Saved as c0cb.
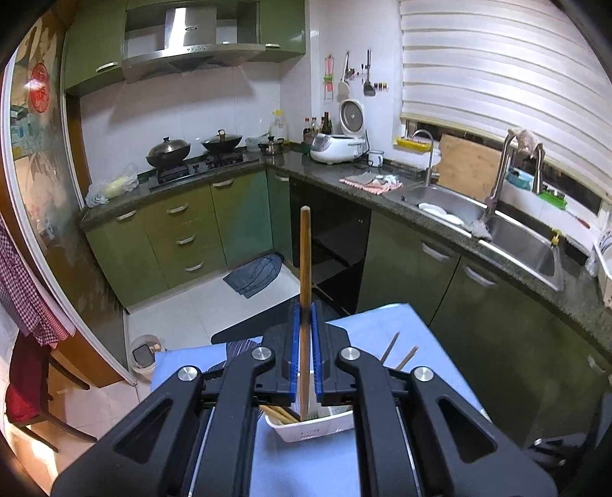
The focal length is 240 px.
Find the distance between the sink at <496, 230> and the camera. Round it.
approximately 69 centimetres
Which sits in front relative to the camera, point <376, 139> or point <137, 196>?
point <137, 196>
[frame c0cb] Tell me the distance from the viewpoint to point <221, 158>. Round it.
approximately 150 centimetres
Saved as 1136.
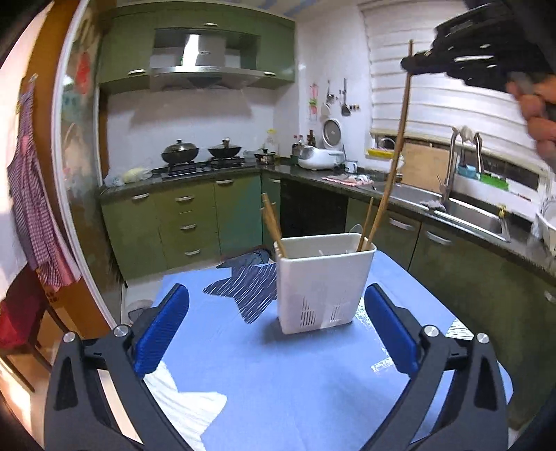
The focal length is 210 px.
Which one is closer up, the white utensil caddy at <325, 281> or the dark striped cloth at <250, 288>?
the white utensil caddy
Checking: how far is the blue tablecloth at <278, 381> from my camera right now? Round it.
approximately 25 centimetres
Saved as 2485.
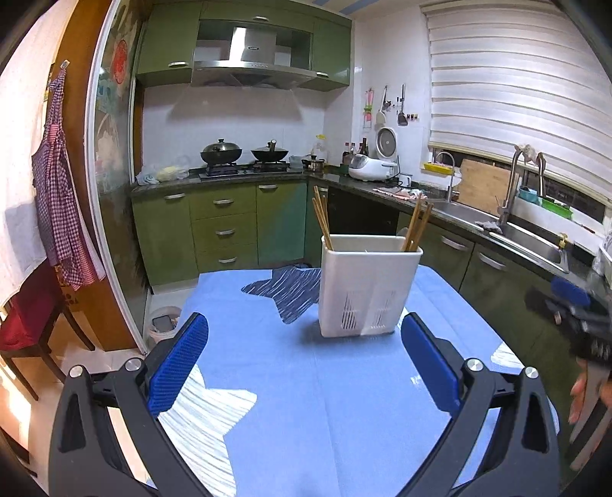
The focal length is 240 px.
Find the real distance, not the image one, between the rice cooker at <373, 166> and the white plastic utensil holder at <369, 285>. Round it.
approximately 134 centimetres
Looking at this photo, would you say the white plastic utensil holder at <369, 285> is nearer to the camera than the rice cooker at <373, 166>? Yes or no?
yes
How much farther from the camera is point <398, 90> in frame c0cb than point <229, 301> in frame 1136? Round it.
69 centimetres
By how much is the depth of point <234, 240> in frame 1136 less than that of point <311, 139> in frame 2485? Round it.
36 centimetres
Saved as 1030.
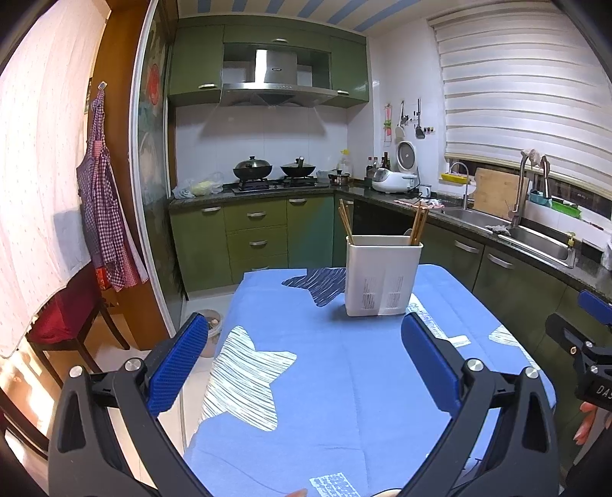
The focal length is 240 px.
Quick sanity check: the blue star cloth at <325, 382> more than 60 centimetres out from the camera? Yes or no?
no
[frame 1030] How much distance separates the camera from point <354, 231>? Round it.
approximately 169 centimetres
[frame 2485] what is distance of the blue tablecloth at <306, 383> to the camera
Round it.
approximately 29 centimetres
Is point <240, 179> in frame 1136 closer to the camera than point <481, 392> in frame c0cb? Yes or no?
no
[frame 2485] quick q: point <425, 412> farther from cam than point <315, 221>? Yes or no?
no
